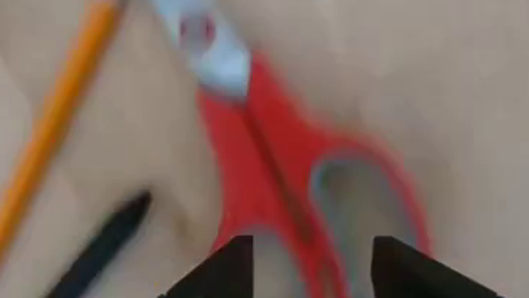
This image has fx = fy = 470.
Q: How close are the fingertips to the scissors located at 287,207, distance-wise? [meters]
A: 0.038 m
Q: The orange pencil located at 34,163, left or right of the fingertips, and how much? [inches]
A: left 3.3 in
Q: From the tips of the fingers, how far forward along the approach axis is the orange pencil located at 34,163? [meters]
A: 0.045 m
